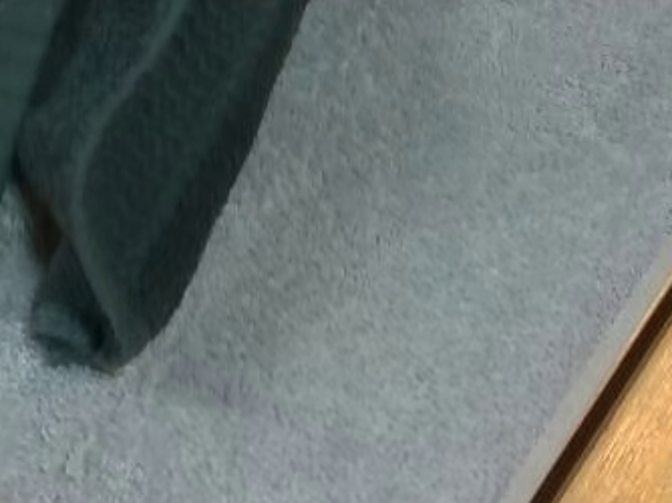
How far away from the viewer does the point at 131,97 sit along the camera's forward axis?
29.0 cm

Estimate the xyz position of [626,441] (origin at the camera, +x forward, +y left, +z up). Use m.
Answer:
(0.335, -0.079, -0.051)

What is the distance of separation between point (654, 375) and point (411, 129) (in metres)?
0.096

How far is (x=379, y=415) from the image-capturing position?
0.312 m

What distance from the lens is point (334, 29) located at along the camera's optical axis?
1.122 ft

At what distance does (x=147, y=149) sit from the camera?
291 millimetres

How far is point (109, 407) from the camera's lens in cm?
28.9

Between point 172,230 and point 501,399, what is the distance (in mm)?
100

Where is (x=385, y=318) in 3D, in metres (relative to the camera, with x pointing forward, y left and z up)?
(0.321, -0.013, -0.018)

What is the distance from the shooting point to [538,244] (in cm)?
34.5

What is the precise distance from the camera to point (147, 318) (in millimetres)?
289

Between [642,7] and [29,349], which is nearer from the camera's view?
[29,349]

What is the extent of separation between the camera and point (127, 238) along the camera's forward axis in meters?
0.284

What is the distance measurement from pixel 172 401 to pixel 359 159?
85 mm

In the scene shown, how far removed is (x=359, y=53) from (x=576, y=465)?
12.7 cm

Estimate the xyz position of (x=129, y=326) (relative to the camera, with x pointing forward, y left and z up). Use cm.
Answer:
(28.4, 4.8, -1.8)

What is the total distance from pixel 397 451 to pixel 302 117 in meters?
0.092

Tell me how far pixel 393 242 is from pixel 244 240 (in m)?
0.042

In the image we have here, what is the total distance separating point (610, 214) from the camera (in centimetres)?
35.7
